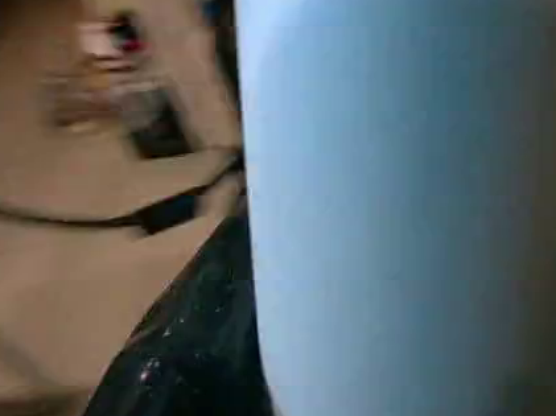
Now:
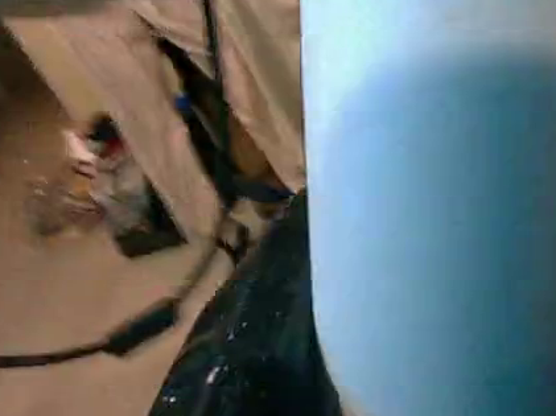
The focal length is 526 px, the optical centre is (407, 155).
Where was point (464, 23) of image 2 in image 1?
moved
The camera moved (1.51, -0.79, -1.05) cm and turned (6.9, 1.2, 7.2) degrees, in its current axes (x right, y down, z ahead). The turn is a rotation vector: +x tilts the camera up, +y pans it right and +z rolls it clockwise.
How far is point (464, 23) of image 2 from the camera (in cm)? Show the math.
Same point in image 1: it moved, so can't triangulate
Depth by eye ~ 5.0 cm
